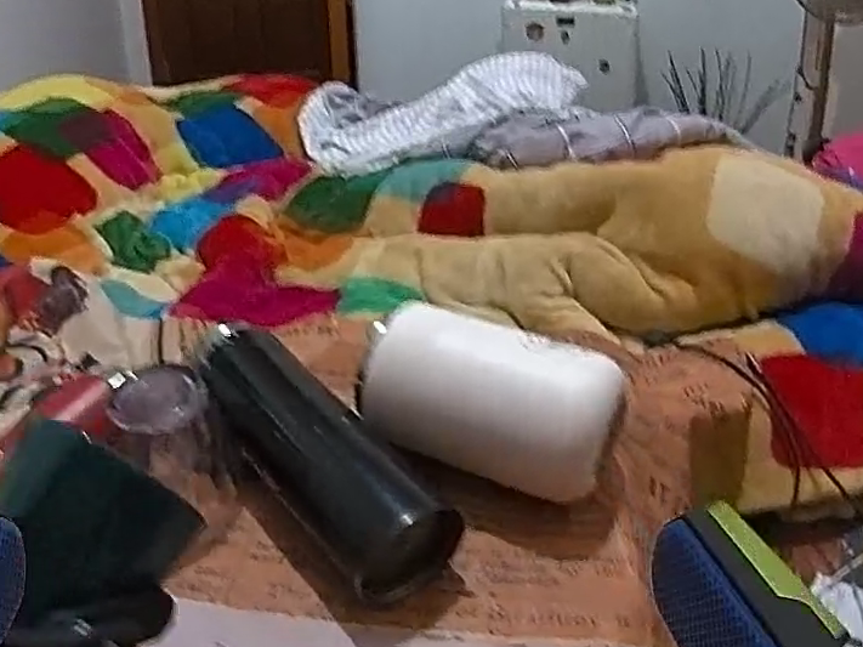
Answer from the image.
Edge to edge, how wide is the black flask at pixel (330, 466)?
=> 5.9 centimeters
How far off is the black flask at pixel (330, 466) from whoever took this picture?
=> 36.3 centimeters
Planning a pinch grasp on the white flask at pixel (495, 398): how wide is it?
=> 8.1 centimeters
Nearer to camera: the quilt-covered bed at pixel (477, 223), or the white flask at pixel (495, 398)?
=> the white flask
